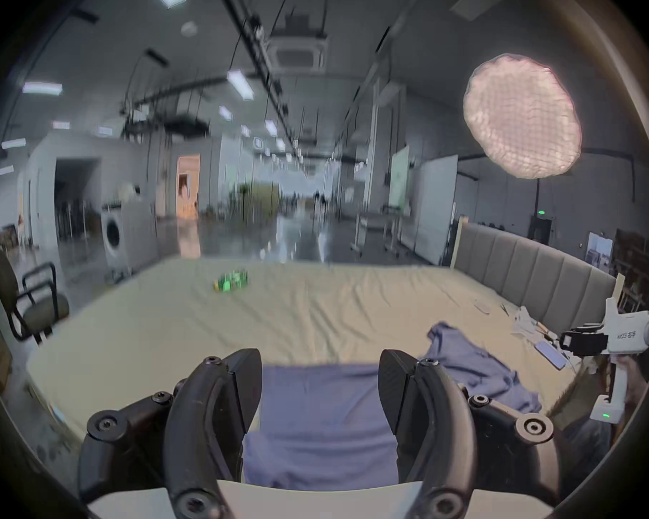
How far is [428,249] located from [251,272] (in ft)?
10.453

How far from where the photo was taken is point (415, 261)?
3.292 m

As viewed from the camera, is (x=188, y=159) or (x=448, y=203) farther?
(x=188, y=159)

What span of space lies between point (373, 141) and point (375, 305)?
6.288 meters

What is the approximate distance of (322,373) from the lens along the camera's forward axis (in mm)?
423

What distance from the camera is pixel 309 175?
725.8cm

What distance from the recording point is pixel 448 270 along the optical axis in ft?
4.200

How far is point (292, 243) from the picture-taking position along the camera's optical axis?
3.841m

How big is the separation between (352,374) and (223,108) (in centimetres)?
844.0

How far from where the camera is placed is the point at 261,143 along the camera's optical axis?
6.526 meters

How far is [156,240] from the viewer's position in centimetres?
211.1

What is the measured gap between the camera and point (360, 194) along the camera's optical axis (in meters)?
7.247

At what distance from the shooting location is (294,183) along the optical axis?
7.275m

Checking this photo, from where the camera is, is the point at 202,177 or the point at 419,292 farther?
the point at 202,177

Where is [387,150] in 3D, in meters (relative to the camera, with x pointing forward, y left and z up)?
(5.556, -1.957, 3.391)

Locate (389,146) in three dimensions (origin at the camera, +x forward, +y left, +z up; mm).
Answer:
(5522, -2031, 3514)

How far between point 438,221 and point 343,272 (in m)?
2.657

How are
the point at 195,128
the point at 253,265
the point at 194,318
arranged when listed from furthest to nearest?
the point at 195,128 → the point at 253,265 → the point at 194,318

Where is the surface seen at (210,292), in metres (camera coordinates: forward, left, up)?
(0.733, 0.464, -0.135)

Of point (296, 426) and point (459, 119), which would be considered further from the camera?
point (459, 119)

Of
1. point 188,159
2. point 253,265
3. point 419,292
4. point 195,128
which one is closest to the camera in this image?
point 419,292

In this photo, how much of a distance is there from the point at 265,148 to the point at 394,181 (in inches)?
197.30

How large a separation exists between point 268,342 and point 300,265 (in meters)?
0.666
